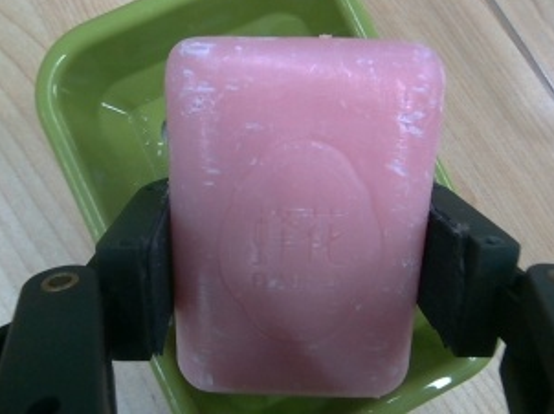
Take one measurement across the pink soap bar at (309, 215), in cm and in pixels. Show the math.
Real size ≈ 4.8 cm
Edge pixels: (170, 211), (423, 220)
Size in the image = sqrt((423 - 170)^2 + (220 - 211)^2) = 253 px
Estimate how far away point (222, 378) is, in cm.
8.1
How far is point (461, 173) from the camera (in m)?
0.15
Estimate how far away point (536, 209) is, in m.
0.15
